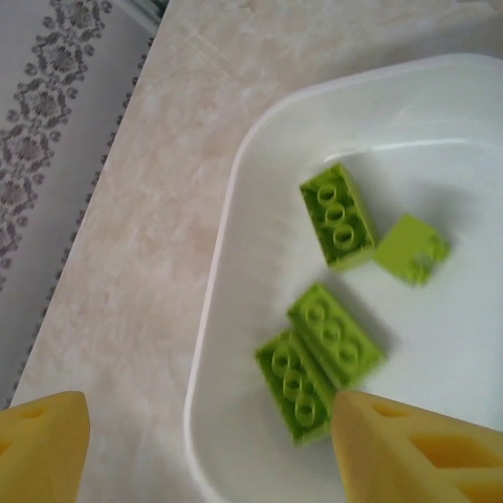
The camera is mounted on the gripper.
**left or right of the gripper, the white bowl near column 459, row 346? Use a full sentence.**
The side of the gripper that the white bowl near column 459, row 346 is on is the right.

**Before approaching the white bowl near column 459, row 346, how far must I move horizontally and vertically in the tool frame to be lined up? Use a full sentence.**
In the gripper's frame, pointing the fingers straight at the white bowl near column 459, row 346 calls for a shift of 5.2 in right and 2.6 in down.

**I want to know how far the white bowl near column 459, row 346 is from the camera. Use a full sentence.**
The estimated depth of the white bowl near column 459, row 346 from the camera is 8.5 in.

